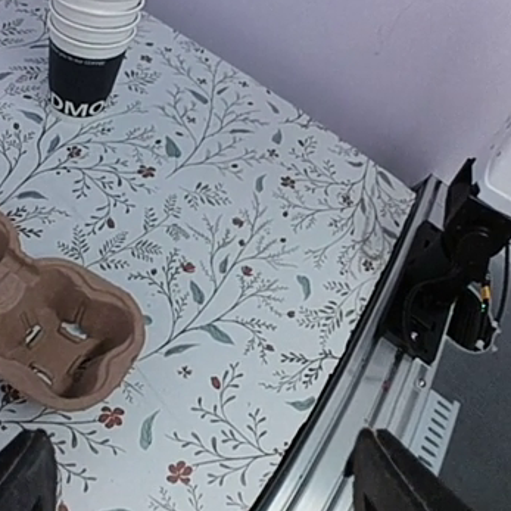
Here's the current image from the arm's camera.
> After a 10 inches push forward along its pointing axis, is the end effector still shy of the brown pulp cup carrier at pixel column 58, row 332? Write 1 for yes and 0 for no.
0
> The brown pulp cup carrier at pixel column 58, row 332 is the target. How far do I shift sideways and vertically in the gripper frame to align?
4.4 inches to the left; 6.1 inches down
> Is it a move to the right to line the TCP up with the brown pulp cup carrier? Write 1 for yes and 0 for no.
0
